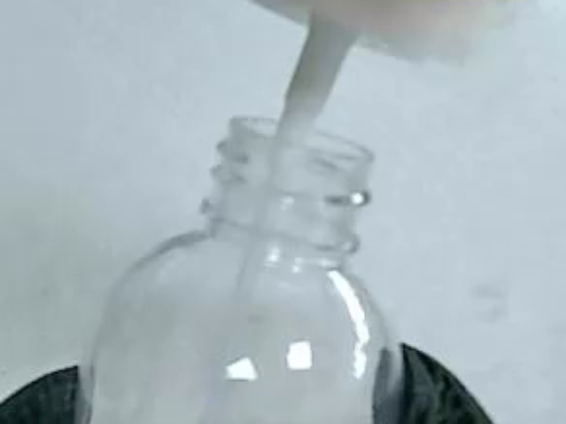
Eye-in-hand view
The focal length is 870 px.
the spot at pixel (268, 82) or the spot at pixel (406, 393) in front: the spot at pixel (406, 393)
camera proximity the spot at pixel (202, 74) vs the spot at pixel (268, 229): the spot at pixel (268, 229)
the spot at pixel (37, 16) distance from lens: 495 mm
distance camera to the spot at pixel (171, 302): 119 mm
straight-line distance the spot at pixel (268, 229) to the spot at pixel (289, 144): 12 mm
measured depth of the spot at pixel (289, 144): 114 mm
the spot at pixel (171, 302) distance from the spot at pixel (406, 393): 37 mm
